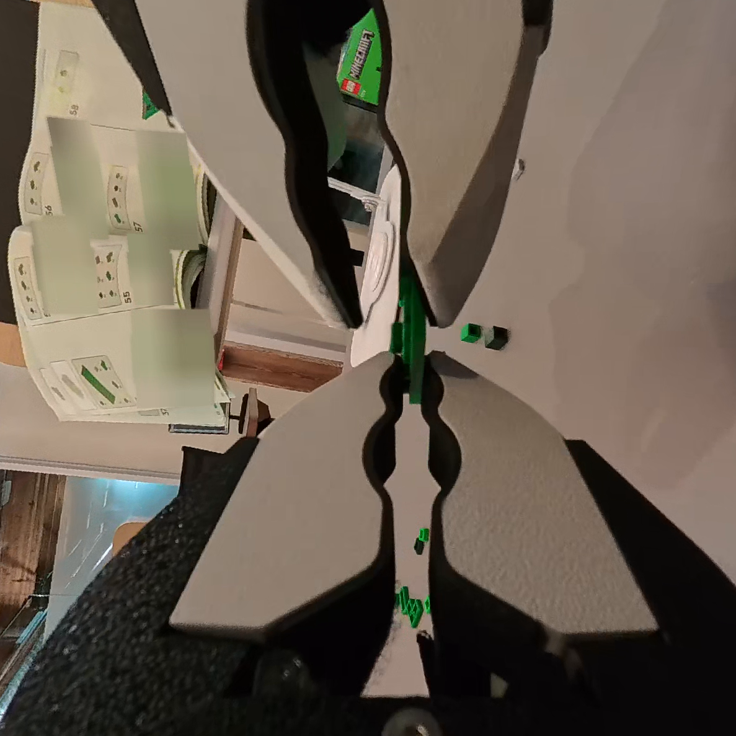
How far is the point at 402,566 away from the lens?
0.337 meters

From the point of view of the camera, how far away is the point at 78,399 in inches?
19.77

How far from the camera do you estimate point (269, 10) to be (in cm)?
9.3

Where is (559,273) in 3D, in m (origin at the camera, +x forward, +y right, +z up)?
(0.219, 0.088, 0.041)

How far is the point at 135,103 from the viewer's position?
0.469 metres

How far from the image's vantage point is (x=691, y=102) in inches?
6.39

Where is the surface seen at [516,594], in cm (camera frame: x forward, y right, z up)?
(6.5, 2.1, -3.1)

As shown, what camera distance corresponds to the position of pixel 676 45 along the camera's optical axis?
0.175 m

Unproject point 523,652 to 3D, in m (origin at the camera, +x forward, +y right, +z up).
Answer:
(0.062, 0.021, -0.038)

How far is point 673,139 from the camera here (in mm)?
168

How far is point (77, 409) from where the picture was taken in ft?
1.679

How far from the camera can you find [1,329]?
50.2 centimetres
